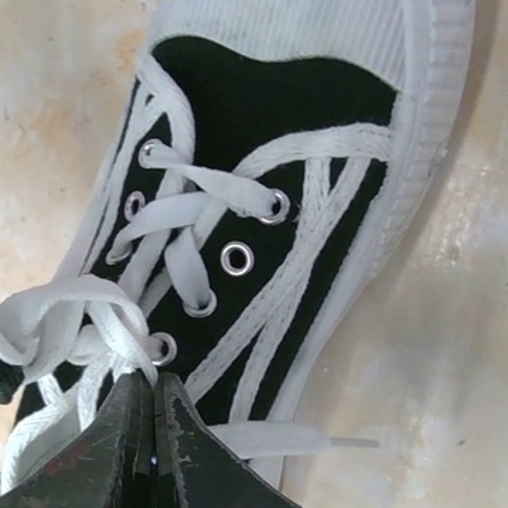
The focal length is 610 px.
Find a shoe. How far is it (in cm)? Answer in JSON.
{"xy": [275, 156], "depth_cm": 14.6}
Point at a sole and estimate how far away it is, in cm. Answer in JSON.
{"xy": [429, 3], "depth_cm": 13.5}
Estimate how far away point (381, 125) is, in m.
0.142
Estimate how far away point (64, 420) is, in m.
0.175
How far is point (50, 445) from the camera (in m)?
0.180
